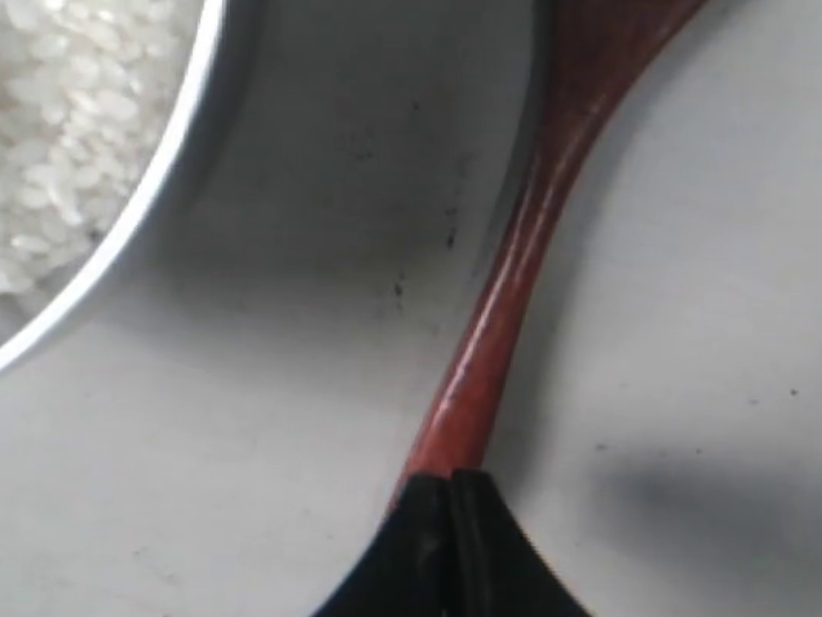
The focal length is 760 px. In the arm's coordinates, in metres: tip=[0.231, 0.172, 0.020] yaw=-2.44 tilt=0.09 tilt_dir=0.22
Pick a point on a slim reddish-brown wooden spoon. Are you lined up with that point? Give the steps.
Slim reddish-brown wooden spoon: pixel (525, 233)
Spot straight below the gripper: (462, 441)
Error right in the picture ≈ 0.010 m
Error up in the picture ≈ 0.041 m
Picture right, in the arm's axes = (cos(yaw), sin(yaw)) = (cos(-2.44), sin(-2.44)) = (-0.764, -0.645)
Picture up, in the arm's axes = (-sin(yaw), cos(yaw)) = (0.645, -0.764)
Move = error right · picture right + error up · picture up = 0.010 · (-0.764, -0.645) + 0.041 · (0.645, -0.764) = (0.019, -0.038) m
Goal = tip + move = (0.231, 0.172) + (0.019, -0.038) = (0.250, 0.134) m
Distance to move = √(0.019² + (-0.038)²) = 0.042 m
Lined up (within 0.02 m)? 0.042 ≥ 0.02, so no
